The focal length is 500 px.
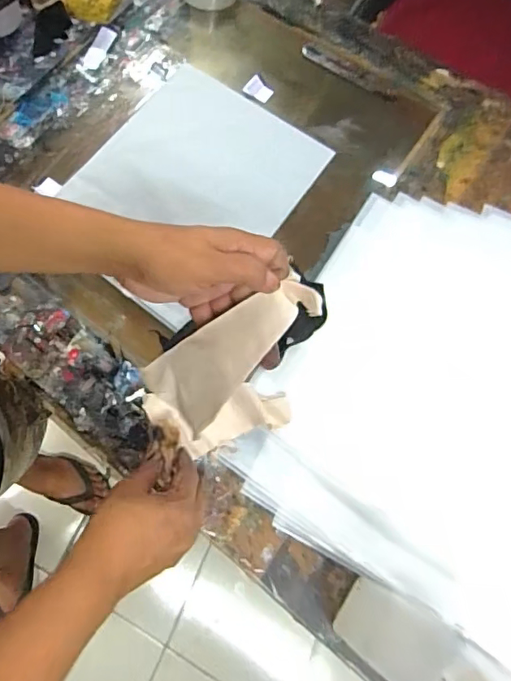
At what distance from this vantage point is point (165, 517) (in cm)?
45.6

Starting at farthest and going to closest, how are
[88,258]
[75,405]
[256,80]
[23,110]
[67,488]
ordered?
[67,488], [256,80], [23,110], [75,405], [88,258]

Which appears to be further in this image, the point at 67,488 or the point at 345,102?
the point at 67,488

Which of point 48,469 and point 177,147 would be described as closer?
point 177,147

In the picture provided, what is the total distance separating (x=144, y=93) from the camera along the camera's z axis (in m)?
0.682

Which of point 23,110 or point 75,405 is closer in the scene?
point 75,405

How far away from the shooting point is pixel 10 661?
328 mm

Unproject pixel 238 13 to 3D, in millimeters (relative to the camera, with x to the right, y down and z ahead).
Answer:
(-28, -541, 749)

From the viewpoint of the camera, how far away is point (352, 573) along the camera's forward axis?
1.974 feet

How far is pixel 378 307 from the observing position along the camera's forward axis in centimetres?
74.0

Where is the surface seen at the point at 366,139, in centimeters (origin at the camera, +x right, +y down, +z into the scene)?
(15.9, -31.2, 75.6)

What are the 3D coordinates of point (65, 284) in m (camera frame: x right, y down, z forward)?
(-0.250, -0.079, 0.614)

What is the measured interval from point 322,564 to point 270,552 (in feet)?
0.181

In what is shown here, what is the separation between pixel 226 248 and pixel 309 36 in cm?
58.7

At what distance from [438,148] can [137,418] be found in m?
0.573

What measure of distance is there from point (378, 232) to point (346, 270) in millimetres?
69

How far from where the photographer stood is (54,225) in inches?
14.07

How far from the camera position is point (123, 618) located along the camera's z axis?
130.0 centimetres

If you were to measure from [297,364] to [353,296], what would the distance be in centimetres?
12.2

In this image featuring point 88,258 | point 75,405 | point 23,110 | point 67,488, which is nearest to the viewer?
point 88,258

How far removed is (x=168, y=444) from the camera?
56.7cm

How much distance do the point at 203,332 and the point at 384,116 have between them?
1.795ft

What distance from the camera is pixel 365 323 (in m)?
0.739
